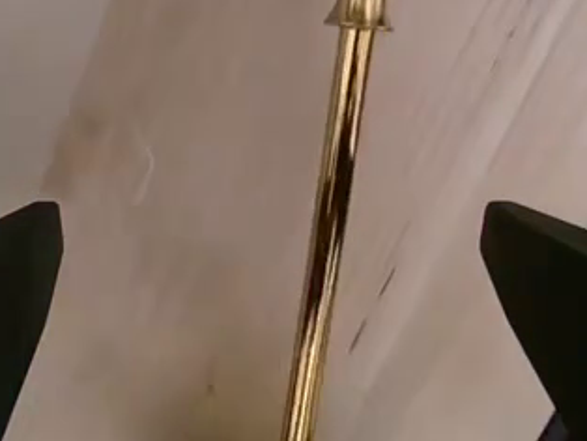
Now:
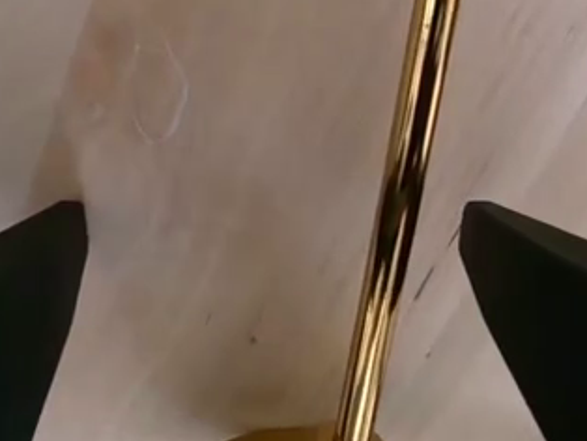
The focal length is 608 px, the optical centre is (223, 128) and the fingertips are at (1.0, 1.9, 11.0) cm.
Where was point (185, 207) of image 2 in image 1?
[147, 266]
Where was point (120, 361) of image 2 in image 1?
[89, 404]
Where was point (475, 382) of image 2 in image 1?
[414, 424]
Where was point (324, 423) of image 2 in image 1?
out of view
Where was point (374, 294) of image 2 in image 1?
[308, 328]
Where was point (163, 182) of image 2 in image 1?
[130, 242]
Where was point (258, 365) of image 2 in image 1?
[214, 412]
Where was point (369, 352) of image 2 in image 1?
[305, 376]
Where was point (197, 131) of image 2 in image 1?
[159, 202]
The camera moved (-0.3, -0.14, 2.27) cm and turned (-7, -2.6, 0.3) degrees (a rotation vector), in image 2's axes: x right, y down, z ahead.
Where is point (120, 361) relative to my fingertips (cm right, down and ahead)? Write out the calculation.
In image 1: (89, 404)
Lens distortion: small
With the camera's turn undone = (89, 404) rotated by (7, 2.6, -0.3) degrees = (124, 317)
Parallax in y = 317 - 361 = -44 px
Pixels from centre = 317 - 128 = 189 px
Depth = (focal length × move down - pixels from centre × move ahead) / parallax = (608 × (-0.14) - 189 × 2.27) / (-44) = (-85.12 - 429.03) / (-44) = -514.15 / (-44) = 11.7 cm
Right of the camera = (x - centre x) × depth / focal length = (120 - 223) × 11.7 / 608 = -2.0 cm
Down from the camera = (y - centre y) × depth / focal length = (361 - 128) × 11.7 / 608 = 4.5 cm
Offset = (right, down, depth) - fingertips = (-2.0, 4.5, 11.7) - (1.0, 1.9, 11.0) = (-3.0, 2.6, 0.7) cm
Between the fingers? no
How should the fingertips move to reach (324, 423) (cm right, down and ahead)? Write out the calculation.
In image 1: out of view, so can't triangulate
Estimated depth ≈ 13.9 cm
Right of the camera = (x - centre x) × depth / focal length = (324 - 223) × 13.9 / 608 = 2.3 cm
Down from the camera = (y - centre y) × depth / focal length = (423 - 128) × 13.9 / 608 = 6.7 cm
Offset = (right, down, depth) - fingertips = (2.3, 6.7, 13.9) - (1.0, 1.9, 11.0) = (1.3, 4.8, 2.9) cm
Between the fingers? no
